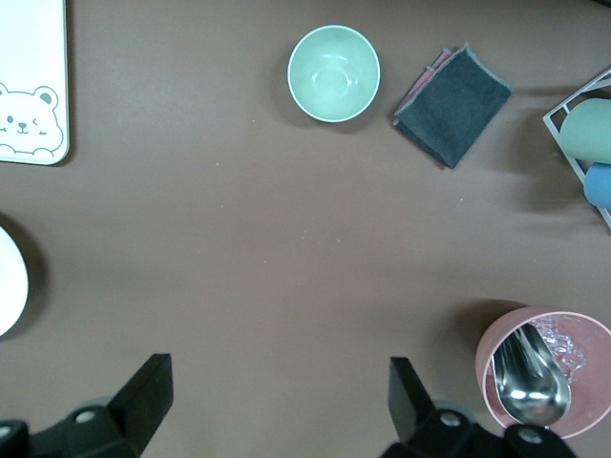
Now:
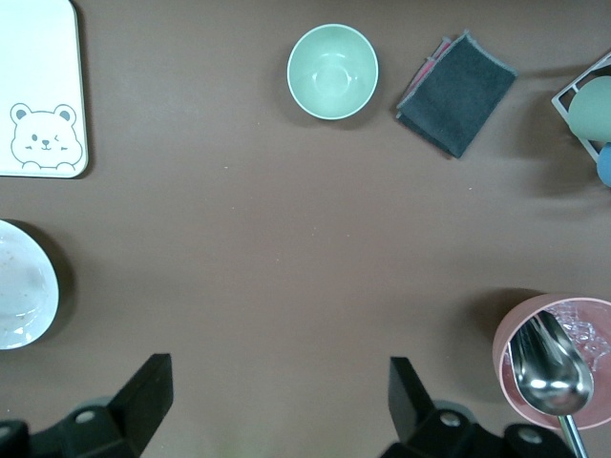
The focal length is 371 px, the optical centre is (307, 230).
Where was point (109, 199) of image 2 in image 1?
[90, 190]
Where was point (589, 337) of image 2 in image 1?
[567, 349]
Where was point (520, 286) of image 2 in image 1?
[505, 298]
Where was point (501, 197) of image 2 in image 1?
[491, 210]
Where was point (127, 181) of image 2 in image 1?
[111, 172]
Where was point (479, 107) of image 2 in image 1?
[475, 119]
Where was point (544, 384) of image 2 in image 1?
[524, 394]
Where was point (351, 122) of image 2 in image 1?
[349, 126]
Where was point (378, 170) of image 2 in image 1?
[372, 176]
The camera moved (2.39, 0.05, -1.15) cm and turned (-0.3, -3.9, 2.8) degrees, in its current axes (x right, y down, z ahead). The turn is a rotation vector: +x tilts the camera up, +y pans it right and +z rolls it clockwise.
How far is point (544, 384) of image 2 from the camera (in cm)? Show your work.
Match in image 1: (524, 394)
Lens distortion: small
With the camera's turn undone = (524, 394) rotated by (0.3, 3.9, -2.8) degrees = (567, 387)
Parallax in x = 567 - 544 = 23 px
Pixels from centre = 567 - 307 = 260 px
Depth = (focal length * move right - pixels from centre * move ahead) / parallax = (371 * 2.39 - 260 * (-1.15)) / 23 = (886.69 - (-299)) / 23 = 1185.69 / 23 = 51.6 cm
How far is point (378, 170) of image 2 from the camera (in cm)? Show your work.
Match in image 1: (372, 176)
Lens distortion: small
With the camera's turn undone = (372, 176) rotated by (0.3, 3.9, -2.8) degrees = (396, 169)
Parallax in x = 396 - 378 = 18 px
Pixels from centre = 396 - 307 = 89 px
Depth = (focal length * move right - pixels from centre * move ahead) / parallax = (371 * 2.39 - 89 * (-1.15)) / 18 = (886.69 - (-102.35)) / 18 = 989.04 / 18 = 54.9 cm
